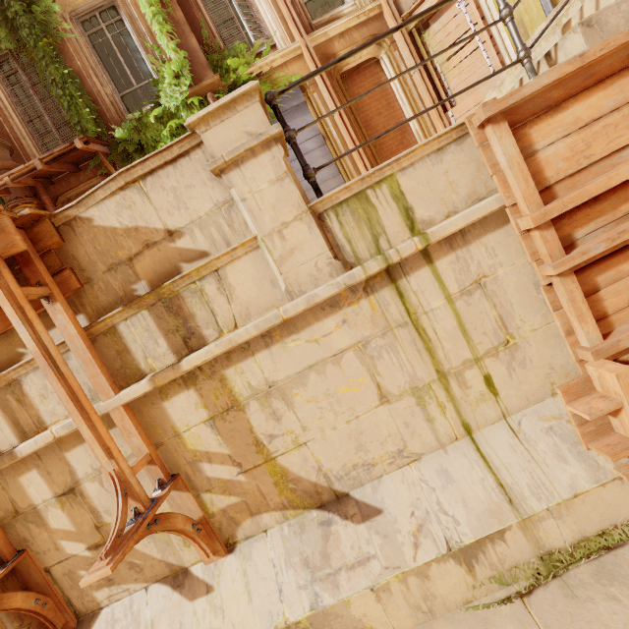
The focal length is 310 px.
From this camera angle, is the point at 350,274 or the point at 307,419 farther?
the point at 307,419

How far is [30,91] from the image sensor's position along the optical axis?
762 cm

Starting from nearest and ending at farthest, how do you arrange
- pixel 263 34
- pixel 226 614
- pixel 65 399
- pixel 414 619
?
pixel 65 399 < pixel 414 619 < pixel 226 614 < pixel 263 34

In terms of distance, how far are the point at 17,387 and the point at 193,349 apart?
171cm

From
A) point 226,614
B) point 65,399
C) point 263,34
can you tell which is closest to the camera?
point 65,399

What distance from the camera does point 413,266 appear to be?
8.98 feet

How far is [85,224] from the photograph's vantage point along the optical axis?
281cm

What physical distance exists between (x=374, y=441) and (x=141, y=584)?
2747 mm

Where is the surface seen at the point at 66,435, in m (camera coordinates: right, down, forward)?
(-2.35, 1.15, 2.98)

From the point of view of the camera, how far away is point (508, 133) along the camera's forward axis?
7.77 ft

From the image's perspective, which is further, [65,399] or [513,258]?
[513,258]

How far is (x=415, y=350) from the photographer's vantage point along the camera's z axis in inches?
111

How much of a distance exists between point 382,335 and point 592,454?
6.34ft

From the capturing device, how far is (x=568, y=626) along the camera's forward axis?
7.22ft

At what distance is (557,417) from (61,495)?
15.3 feet

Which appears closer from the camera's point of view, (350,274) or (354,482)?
(350,274)

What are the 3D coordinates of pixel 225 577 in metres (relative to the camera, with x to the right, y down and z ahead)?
(-0.84, 2.48, 2.97)

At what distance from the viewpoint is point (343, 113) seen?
7.55m

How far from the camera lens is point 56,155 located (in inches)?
242

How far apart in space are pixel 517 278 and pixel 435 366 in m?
1.03

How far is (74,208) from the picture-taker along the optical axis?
2.78m

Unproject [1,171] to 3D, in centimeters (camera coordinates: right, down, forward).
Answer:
(-657, -300, 660)

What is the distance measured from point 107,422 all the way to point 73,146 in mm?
6017
